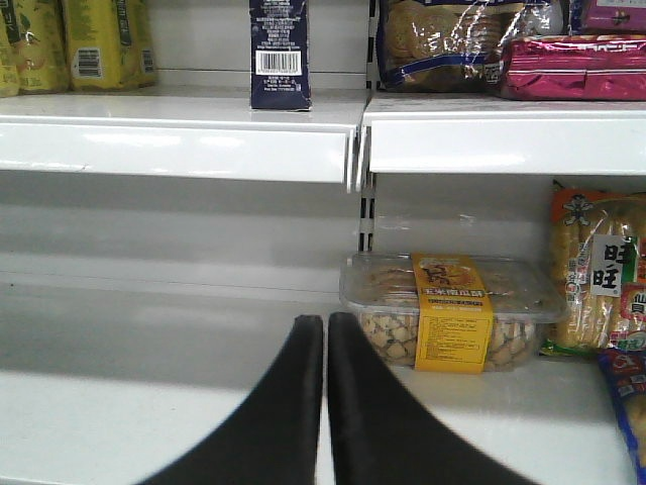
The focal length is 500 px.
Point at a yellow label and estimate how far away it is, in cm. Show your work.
Position in the image: (456, 312)
Opposite edges: (420, 313), (492, 311)
Apparent span = sqrt((492 - 420)**2 + (313 - 311)**2) = 72 px
Real span ~ 7.1 cm
Distance from the camera = focal length * real span / apparent span = 500 * 7.1 / 72 = 49.3 cm
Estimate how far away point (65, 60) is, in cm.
50.7
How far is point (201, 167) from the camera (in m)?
0.295
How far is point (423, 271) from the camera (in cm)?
59.0
